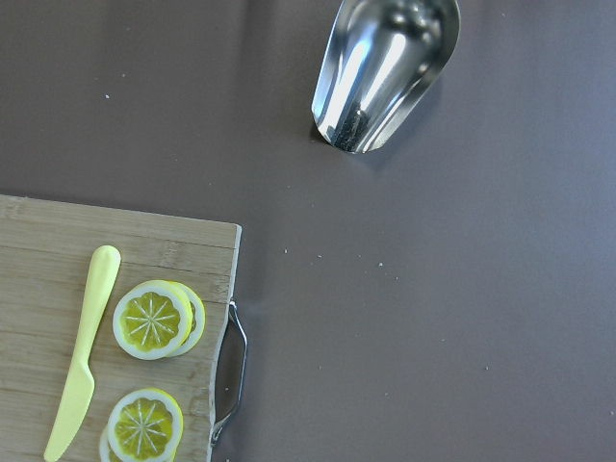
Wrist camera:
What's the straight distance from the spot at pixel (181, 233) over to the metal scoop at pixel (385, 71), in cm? My estimate is 21.1 centimetres.
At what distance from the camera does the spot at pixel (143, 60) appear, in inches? It's roughly 15.3 inches from the lens.
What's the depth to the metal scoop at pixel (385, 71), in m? I'd estimate 0.362 metres.
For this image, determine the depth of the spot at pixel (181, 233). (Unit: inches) 14.2 inches or so.
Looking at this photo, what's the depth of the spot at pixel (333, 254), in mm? About 375 millimetres from the camera.
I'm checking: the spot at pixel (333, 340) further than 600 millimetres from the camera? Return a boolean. False
